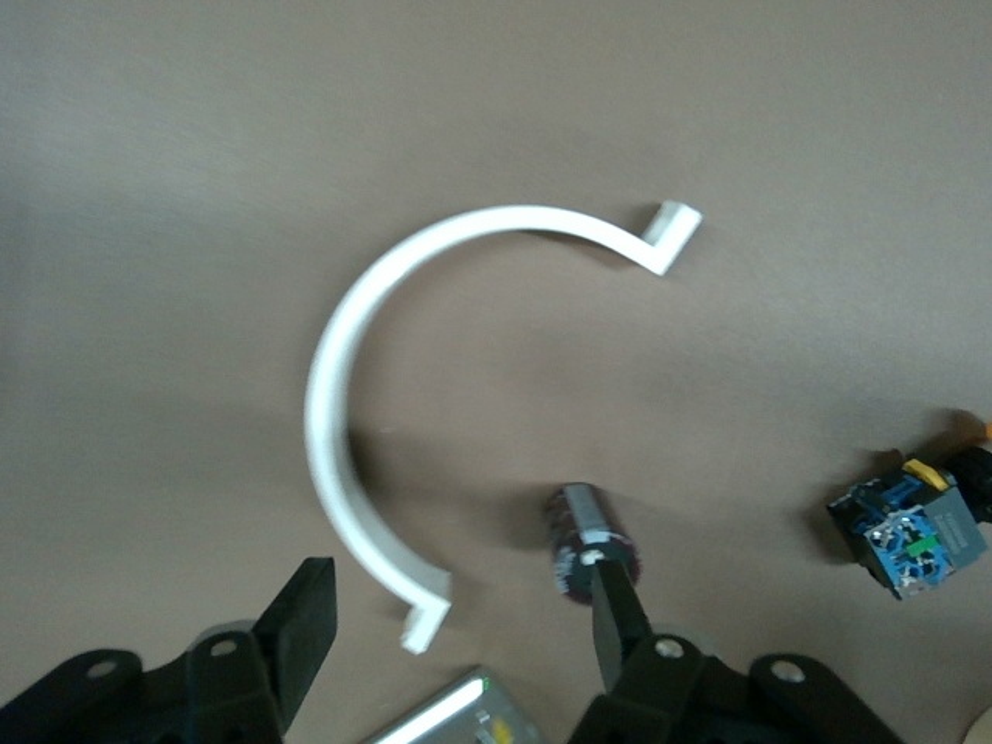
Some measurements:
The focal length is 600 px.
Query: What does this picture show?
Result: A curved white piece, a dark cylindrical component, a blue and black electronic part and a partly visible shiny object lie on a plain brownish-grey surface, with black gripper fingers at the bottom.
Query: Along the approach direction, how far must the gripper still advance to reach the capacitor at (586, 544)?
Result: 37 millimeters.
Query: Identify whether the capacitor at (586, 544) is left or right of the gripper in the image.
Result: Right.
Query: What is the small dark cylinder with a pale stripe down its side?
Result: It looks like an electrolytic capacitor.
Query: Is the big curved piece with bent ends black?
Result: No, the big curved piece is white.
